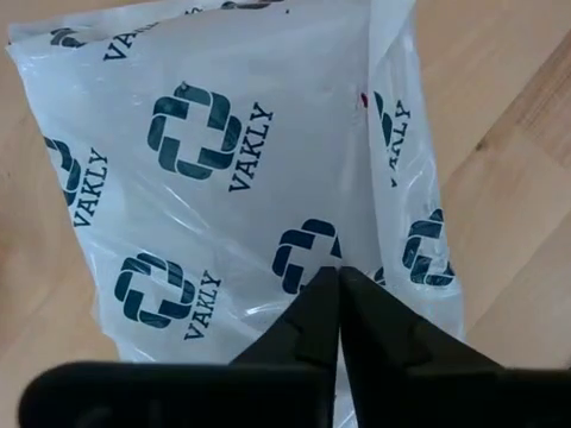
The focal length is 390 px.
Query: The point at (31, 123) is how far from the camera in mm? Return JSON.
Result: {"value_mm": 143}
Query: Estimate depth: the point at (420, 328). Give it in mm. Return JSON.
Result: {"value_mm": 68}
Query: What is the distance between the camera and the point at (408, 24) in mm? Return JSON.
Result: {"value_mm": 143}
